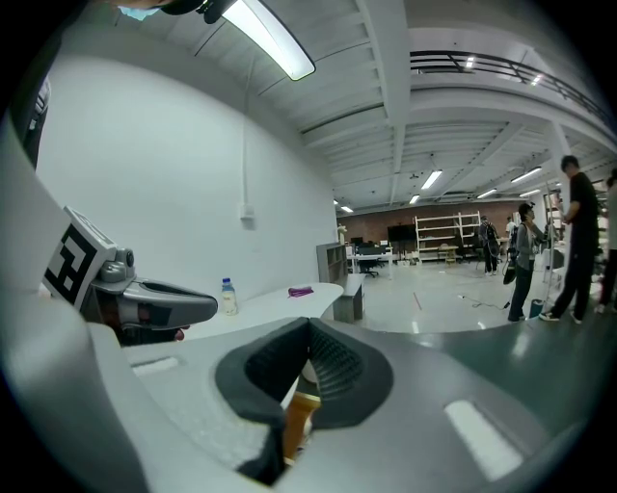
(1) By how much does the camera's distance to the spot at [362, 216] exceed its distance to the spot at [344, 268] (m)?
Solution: 3.13 meters.
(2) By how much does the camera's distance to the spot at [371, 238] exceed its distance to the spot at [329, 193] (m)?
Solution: 3.10 meters.
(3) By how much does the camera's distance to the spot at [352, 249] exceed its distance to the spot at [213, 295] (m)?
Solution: 4.02 meters.
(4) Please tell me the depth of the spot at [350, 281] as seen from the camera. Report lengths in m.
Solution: 2.20 meters.
